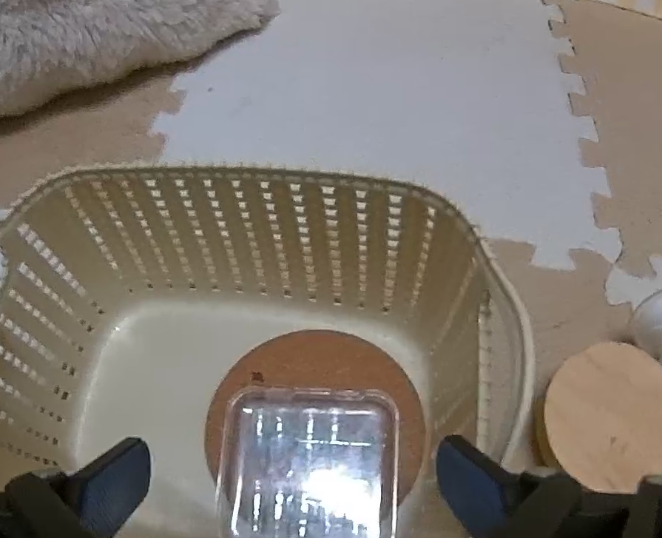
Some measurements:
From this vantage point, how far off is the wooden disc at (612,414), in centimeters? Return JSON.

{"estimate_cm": 20.9}

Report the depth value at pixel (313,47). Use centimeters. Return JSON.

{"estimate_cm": 39.8}

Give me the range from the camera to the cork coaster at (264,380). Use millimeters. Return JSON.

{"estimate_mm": 252}

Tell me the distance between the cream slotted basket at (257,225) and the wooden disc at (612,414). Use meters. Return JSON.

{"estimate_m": 0.174}

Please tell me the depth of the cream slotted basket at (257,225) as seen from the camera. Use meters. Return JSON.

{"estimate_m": 0.233}

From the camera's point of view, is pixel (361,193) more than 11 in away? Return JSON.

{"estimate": false}

